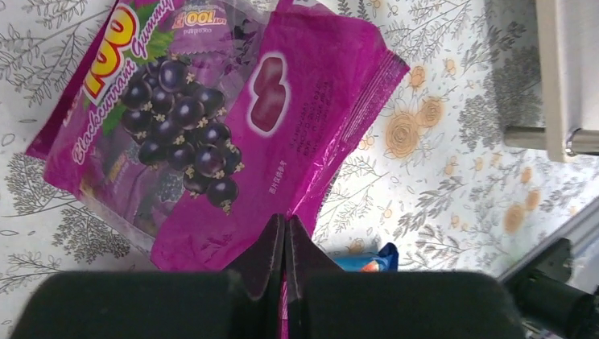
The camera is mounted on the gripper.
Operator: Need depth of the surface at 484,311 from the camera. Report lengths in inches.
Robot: 1.2 inches
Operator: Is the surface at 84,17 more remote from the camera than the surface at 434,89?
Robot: Nope
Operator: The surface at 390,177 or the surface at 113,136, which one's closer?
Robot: The surface at 113,136
